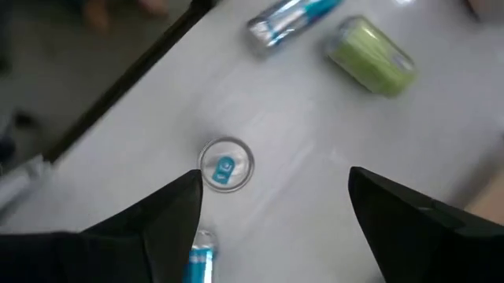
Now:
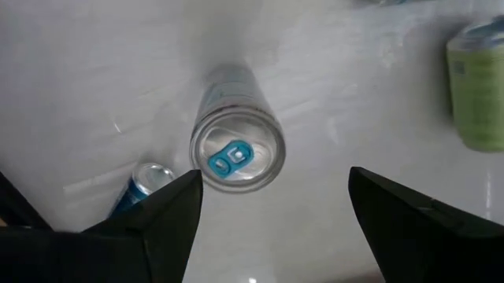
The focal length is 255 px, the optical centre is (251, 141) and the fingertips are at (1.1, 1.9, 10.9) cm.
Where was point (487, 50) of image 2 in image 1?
[345, 42]
